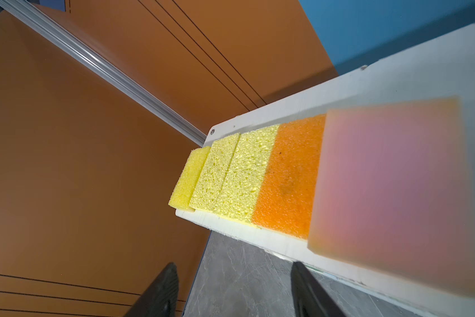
Prompt: left/right distance from the fingertips to the coarse-pored yellow sponge at (237, 199)
Response: 0.007 meters right

Prompt: left/right distance from the fingertips to the slightly turned yellow sponge at (179, 201)
Response: 0.092 meters left

Prompt: How far to go forward till I'm level with the slightly turned yellow sponge at (179, 201)?
Response: 0.209 meters

Prompt: how far do the fingers have to go forward to get to the coarse-pored yellow sponge at (237, 199)
Response: 0.126 meters

